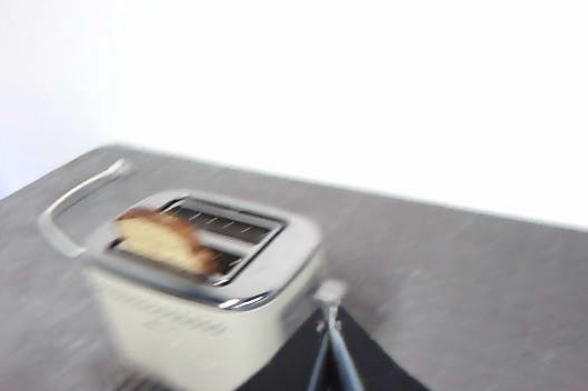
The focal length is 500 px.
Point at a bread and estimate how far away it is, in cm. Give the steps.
Pixel: (159, 236)
Opposite edges: (116, 221), (215, 255)
Size in pixels = √((215 − 116)² + (255 − 221)²) = 105 px
Actual size ≈ 10.8 cm
Depth = focal length × actual size ÷ size in pixels = 500 × 10.8 ÷ 105 = 51.4 cm
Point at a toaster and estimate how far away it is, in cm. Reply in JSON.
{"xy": [196, 332], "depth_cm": 48.7}
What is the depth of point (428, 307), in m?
0.670
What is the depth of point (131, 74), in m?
1.041
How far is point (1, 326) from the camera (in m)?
0.703
